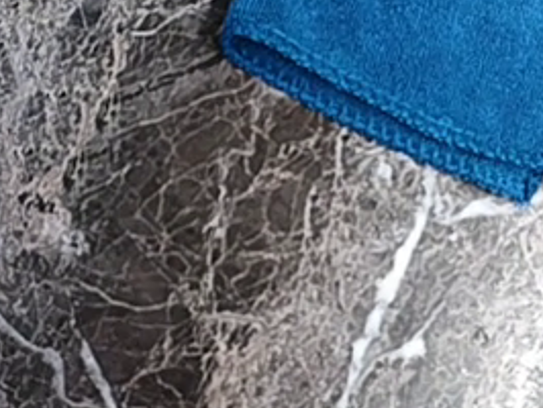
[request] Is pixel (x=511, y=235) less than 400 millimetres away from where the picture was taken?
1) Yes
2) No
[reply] 1)
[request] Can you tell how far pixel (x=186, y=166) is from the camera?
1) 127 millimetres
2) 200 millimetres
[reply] 2)
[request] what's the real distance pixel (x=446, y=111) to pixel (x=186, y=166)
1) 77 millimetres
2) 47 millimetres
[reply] 1)
